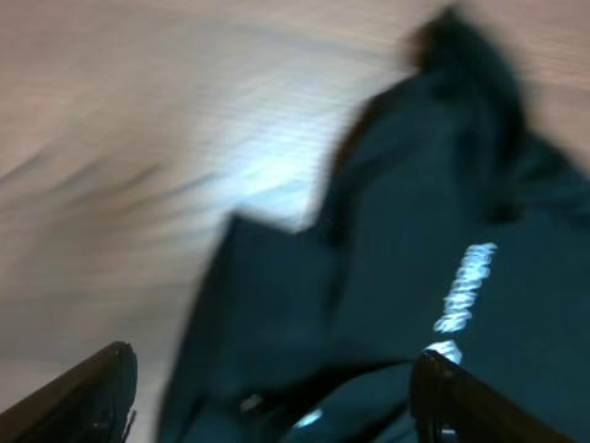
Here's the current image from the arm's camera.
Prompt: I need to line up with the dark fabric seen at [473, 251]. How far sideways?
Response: 13.6 centimeters right

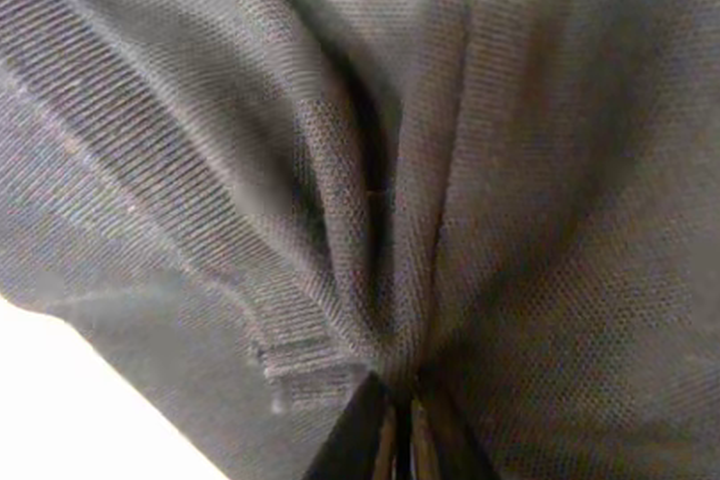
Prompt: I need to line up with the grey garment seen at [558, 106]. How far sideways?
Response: 2.5 centimeters right

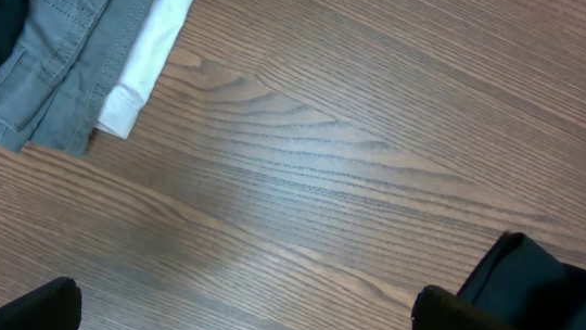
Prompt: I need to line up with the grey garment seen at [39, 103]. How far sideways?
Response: 14.3 centimeters left

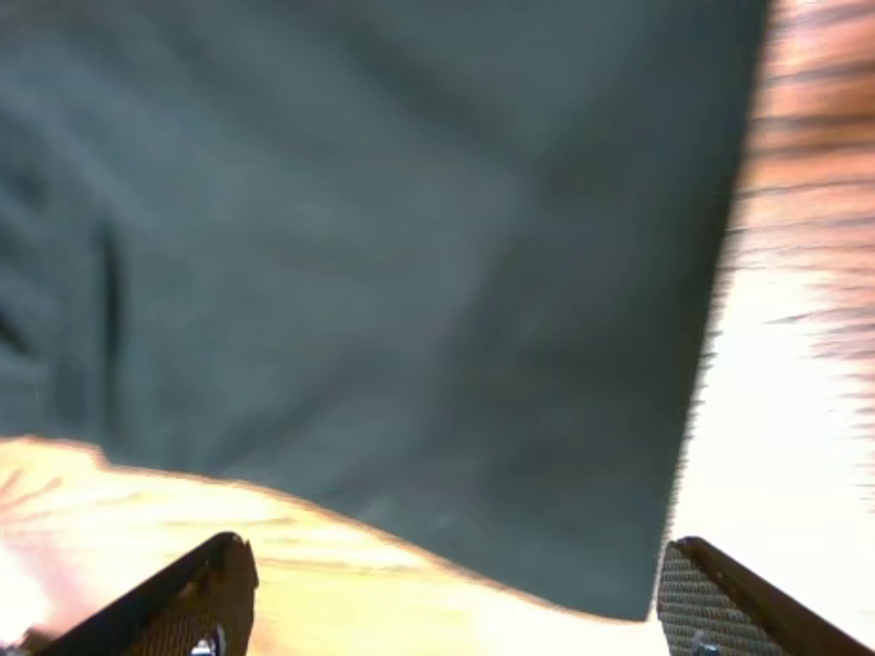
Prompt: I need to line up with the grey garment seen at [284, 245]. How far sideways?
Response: 4.7 centimeters left

